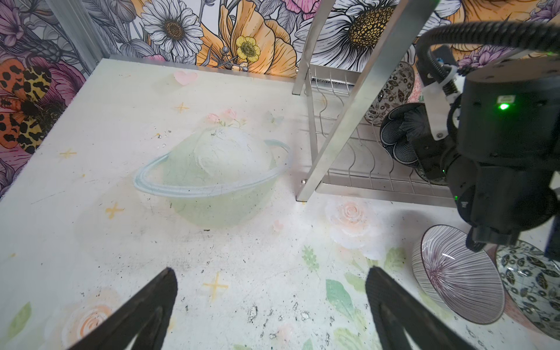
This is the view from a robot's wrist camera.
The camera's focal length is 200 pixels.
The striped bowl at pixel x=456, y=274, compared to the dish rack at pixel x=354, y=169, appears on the right side in the image.
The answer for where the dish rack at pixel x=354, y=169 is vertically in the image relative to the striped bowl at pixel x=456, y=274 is up.
